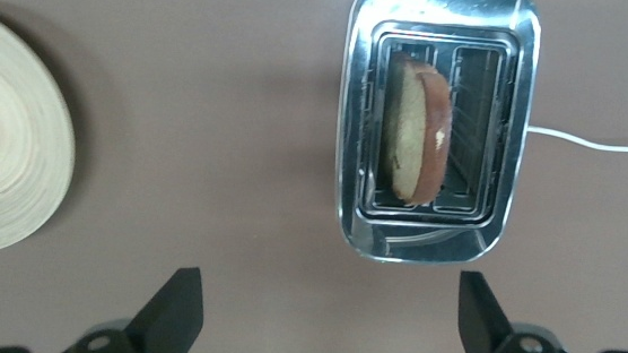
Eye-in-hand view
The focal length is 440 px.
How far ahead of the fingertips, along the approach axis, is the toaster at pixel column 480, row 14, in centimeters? roughly 18.4 centimeters
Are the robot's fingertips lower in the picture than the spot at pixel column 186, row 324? no
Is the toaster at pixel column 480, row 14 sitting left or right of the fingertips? right
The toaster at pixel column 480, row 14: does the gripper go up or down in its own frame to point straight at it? up
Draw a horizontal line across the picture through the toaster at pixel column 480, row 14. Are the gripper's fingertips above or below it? below
